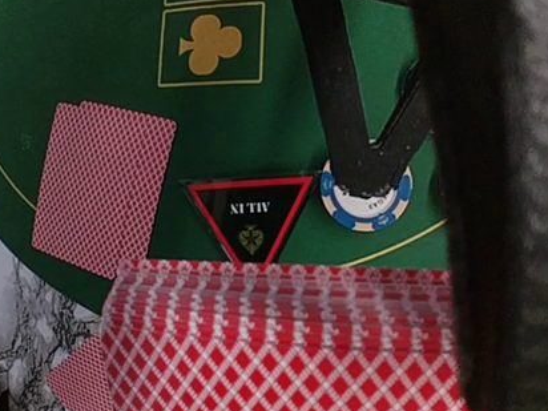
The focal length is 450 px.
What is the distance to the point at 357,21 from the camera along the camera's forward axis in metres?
0.202

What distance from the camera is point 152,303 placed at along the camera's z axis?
0.064 metres

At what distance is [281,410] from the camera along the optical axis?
5.9 centimetres

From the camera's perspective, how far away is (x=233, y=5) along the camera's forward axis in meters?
0.214

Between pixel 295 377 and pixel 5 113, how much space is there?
0.269 metres

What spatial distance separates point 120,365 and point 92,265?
0.623 ft

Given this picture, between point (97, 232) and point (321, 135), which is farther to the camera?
point (97, 232)

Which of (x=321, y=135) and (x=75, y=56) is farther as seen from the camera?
(x=75, y=56)

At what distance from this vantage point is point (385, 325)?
5.4 cm

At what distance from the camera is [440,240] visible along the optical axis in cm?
20.1

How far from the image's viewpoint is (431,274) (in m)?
0.062

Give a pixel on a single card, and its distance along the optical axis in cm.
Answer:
[84, 390], 24.9 cm

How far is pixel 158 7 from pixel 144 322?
20.7 centimetres

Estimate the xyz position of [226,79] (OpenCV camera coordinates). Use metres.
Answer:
(-0.024, -0.063, 0.217)

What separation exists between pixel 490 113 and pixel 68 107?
253mm

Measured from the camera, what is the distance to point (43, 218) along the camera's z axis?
9.60 inches

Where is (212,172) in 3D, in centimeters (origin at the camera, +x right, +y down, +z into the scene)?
(-3.1, -1.6, 22.1)

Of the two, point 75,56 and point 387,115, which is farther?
point 75,56
